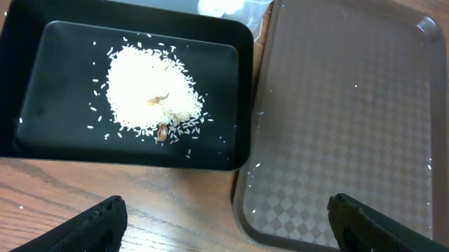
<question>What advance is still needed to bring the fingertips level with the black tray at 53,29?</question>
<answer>236 mm</answer>
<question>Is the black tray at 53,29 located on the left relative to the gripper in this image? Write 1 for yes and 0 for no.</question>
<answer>1</answer>
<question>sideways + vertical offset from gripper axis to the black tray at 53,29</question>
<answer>left 216 mm / up 58 mm</answer>
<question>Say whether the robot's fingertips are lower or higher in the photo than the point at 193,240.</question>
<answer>higher</answer>
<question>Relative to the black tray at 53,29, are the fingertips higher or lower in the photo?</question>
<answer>lower</answer>
